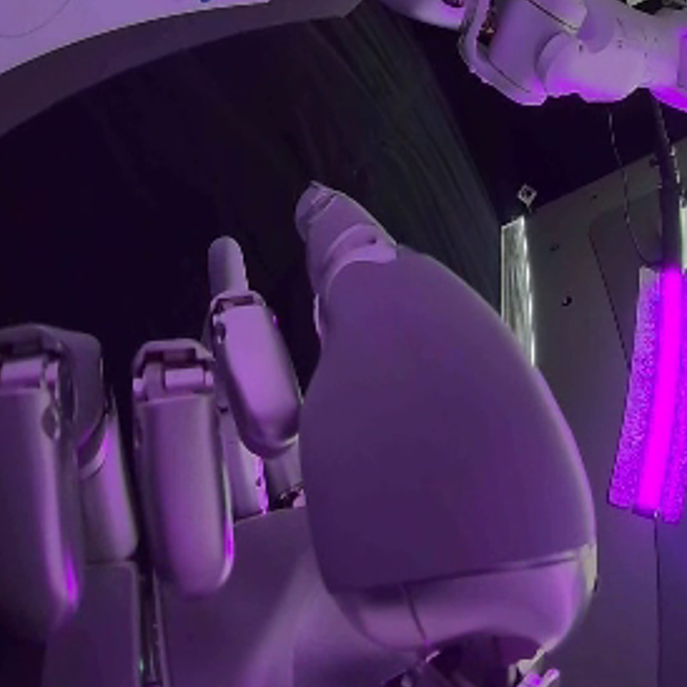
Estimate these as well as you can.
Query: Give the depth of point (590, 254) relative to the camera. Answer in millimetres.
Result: About 1931 mm.
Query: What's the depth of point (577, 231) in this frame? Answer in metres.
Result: About 2.104 m.
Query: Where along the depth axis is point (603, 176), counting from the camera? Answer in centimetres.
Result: About 214.9 cm.
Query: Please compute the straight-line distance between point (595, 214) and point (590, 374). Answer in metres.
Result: About 1.140 m.
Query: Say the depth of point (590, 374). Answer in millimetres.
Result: About 1574 mm.
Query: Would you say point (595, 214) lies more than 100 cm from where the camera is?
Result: Yes.
